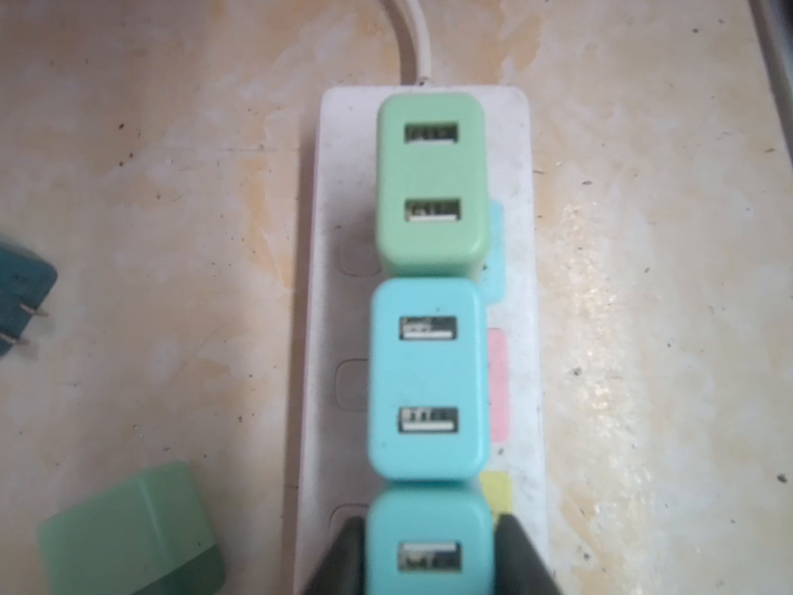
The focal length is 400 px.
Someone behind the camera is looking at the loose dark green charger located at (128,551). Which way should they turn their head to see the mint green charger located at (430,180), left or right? Right
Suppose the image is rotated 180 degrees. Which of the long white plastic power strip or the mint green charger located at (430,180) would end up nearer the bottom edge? The mint green charger
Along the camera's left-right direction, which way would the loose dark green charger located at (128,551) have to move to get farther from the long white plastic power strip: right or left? Left
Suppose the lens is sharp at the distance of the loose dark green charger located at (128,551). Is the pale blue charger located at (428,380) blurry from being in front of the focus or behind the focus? In front of the focus
